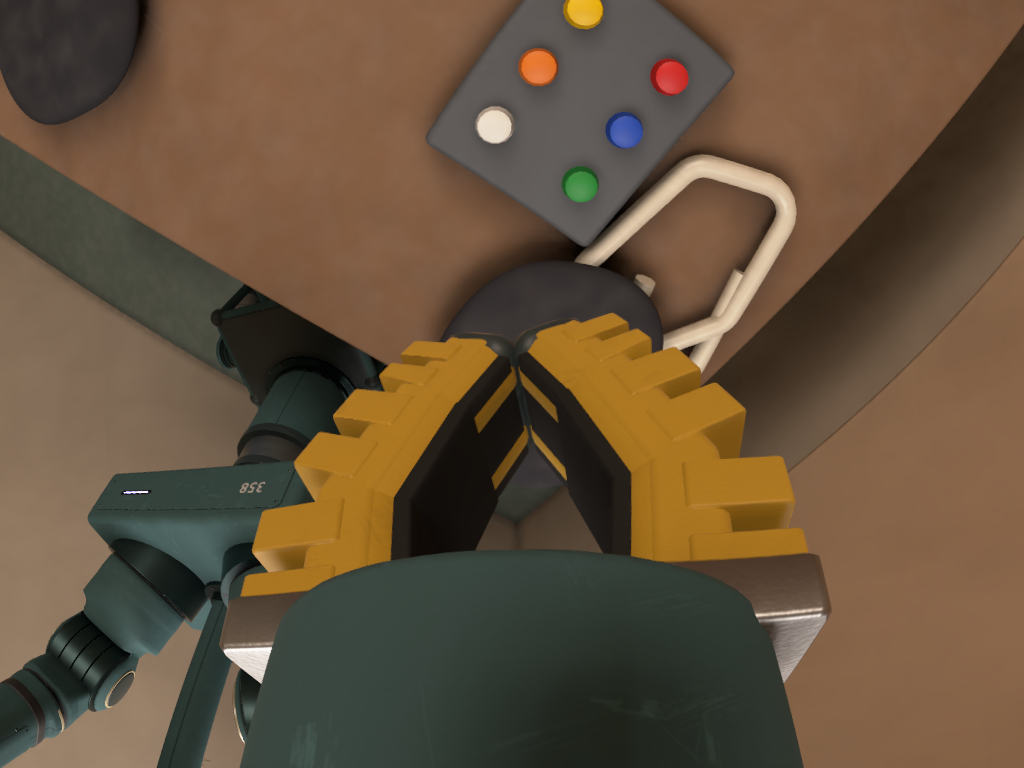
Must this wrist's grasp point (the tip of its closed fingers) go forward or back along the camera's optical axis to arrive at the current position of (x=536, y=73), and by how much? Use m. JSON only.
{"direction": "forward", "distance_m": 0.241}

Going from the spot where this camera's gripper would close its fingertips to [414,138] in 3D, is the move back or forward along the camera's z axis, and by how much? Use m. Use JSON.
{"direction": "forward", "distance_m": 0.310}

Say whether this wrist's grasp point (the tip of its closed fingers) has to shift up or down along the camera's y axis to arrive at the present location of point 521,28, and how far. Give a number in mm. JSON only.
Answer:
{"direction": "up", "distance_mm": 290}

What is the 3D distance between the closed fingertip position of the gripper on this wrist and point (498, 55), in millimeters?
364

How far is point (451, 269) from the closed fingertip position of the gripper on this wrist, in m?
0.411

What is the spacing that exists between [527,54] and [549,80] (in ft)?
0.092

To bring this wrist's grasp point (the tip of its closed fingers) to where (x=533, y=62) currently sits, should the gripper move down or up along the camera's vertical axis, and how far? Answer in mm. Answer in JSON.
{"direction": "up", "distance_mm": 259}

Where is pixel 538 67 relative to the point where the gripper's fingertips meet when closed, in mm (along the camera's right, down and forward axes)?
(18, -255, 238)

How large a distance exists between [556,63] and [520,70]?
29 millimetres

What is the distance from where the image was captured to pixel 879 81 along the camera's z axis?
362 millimetres

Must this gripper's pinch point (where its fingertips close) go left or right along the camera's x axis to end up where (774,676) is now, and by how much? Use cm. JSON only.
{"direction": "right", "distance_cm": 2.5}

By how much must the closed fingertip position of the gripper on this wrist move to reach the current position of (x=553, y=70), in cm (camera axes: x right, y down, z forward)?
(3.0, -25.4, 24.0)

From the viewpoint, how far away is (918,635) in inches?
15.01

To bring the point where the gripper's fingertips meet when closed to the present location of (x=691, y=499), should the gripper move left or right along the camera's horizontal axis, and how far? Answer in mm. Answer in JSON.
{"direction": "right", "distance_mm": 22}

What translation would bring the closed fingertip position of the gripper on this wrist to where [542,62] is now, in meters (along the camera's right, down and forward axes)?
(0.021, -0.259, 0.236)

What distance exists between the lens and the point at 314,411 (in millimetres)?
830

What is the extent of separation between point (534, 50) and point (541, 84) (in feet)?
0.097

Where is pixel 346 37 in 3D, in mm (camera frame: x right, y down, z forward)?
(-146, -306, 370)

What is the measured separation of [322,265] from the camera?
0.503 meters

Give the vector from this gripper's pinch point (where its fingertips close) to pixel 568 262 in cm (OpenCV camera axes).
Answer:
(5.0, -11.8, 35.0)
